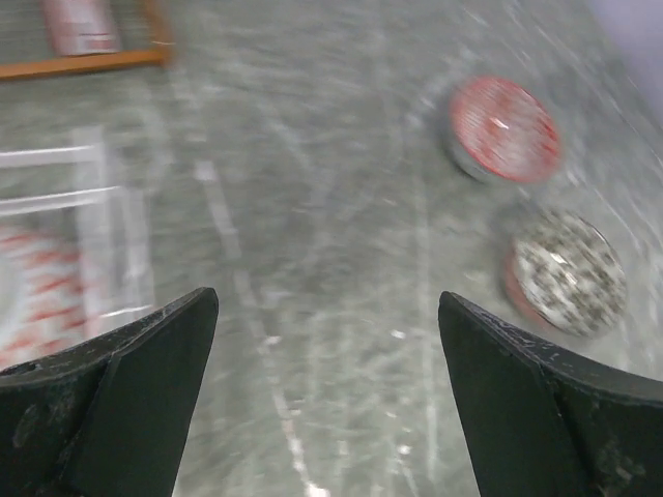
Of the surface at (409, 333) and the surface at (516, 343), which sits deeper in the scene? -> The surface at (409, 333)
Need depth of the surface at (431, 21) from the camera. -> 508 millimetres
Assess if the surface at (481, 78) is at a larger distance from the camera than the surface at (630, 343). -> Yes
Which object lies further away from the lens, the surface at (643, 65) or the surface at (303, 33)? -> The surface at (643, 65)
